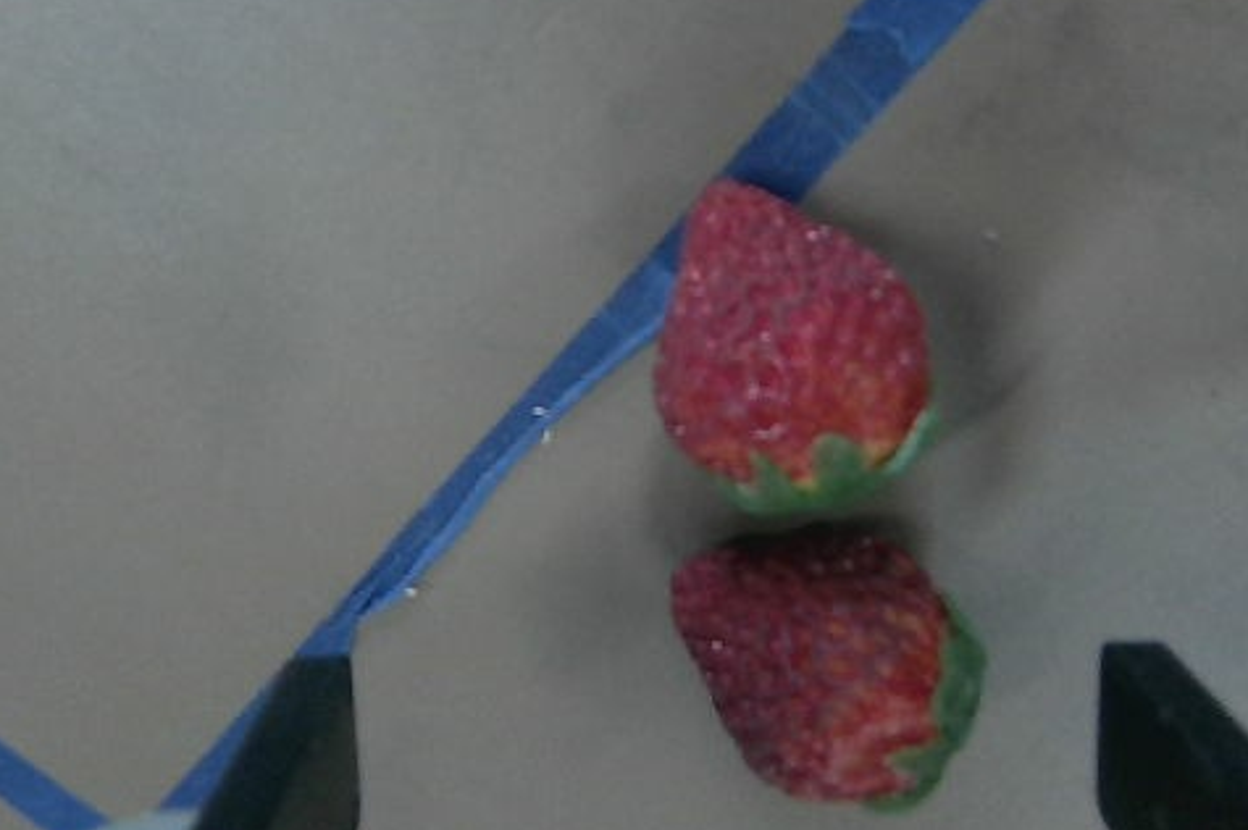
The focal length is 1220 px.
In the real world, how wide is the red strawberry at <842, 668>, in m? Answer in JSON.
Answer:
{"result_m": 0.031}
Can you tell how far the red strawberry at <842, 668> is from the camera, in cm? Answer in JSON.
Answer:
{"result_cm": 14.1}
